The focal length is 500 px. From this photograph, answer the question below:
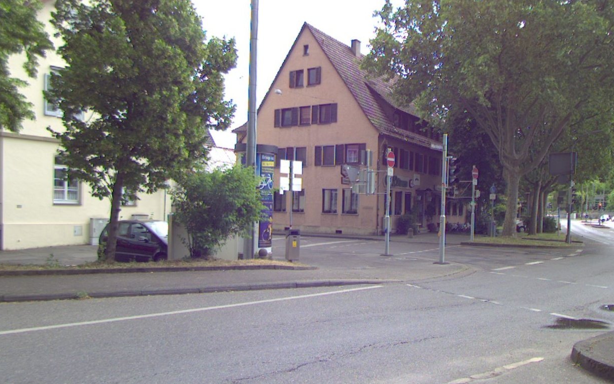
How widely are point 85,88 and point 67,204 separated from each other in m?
14.3

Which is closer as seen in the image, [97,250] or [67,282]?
[67,282]

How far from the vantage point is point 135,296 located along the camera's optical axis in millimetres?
8163

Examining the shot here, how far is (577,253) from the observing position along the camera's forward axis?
20.0 meters

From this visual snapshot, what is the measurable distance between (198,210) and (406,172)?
2605 centimetres

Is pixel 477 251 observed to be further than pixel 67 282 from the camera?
Yes

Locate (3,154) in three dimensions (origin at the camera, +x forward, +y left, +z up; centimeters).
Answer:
(2085, 1244, 145)

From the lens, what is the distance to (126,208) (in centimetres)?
2476

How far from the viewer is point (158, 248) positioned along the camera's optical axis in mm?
15727

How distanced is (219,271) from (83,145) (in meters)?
3.84

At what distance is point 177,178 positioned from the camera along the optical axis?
12124 millimetres

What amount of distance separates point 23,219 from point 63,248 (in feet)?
7.59

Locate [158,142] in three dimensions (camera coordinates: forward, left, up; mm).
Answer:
(9959, 2937, 924)

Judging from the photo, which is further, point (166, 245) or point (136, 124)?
point (166, 245)

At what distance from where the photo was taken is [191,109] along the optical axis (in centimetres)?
1222

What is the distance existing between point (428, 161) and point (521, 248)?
18158mm

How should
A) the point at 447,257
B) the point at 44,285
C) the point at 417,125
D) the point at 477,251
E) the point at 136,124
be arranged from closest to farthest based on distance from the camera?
the point at 44,285 < the point at 136,124 < the point at 447,257 < the point at 477,251 < the point at 417,125

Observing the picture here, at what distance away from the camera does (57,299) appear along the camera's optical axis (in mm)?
7735

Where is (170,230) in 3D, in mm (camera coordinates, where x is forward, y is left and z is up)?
(13572, 3712, -1012)

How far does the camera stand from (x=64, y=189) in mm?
22843

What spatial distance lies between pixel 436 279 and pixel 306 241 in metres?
13.7

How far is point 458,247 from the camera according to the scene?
22384mm

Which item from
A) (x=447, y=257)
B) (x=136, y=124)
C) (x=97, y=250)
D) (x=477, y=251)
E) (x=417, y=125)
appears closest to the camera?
(x=136, y=124)
